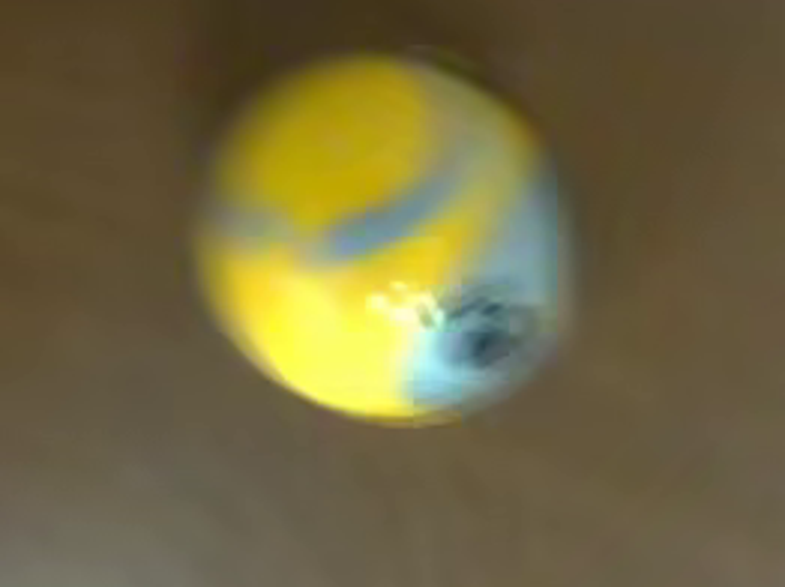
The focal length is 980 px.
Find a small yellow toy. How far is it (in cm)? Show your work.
Pixel: (382, 232)
Edge pixels: (383, 58), (383, 420)
Size in the image = 420 - 58 = 362 px
Real size ~ 6.3 cm
Distance from the camera = focal length * real size / size in the image = 980 * 6.3 / 362 = 17.1 cm
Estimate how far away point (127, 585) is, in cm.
22.6
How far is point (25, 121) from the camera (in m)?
0.221
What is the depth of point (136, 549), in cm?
22.5
